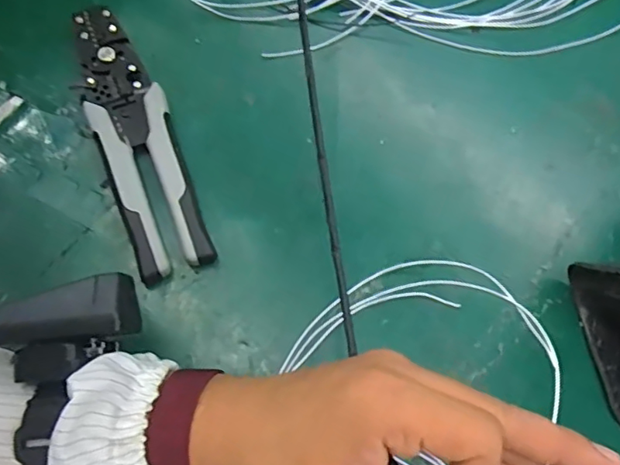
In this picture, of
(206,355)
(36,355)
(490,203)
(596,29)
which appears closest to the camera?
(36,355)

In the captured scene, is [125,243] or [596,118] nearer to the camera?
[125,243]

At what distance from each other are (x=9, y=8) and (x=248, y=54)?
201 mm

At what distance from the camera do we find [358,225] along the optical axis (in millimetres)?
351

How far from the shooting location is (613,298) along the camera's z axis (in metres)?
0.34

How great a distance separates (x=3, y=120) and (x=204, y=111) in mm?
135

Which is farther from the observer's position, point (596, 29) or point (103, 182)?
point (596, 29)

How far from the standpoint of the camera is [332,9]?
0.41 metres

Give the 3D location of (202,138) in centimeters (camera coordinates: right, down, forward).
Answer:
(-7.2, -6.3, 37.0)

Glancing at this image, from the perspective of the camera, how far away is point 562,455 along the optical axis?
0.22 metres

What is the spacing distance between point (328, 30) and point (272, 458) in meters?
0.31

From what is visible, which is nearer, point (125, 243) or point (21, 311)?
point (21, 311)

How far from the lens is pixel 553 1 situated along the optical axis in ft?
1.42

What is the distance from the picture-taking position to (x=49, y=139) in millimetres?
354

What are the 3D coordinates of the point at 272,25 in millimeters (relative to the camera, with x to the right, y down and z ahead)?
(-28, -156, 418)

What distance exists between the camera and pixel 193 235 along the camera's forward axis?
33.5cm

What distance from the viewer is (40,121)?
0.37 metres

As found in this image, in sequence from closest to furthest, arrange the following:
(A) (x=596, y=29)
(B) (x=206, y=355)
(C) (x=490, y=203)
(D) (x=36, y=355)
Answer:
(D) (x=36, y=355), (B) (x=206, y=355), (C) (x=490, y=203), (A) (x=596, y=29)

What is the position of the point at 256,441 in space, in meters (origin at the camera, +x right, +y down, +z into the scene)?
(-0.022, 0.085, 0.224)

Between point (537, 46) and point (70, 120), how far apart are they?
0.34 metres

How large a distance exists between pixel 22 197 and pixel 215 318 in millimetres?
142

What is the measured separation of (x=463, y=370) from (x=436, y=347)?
0.80 inches

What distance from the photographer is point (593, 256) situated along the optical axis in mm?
370
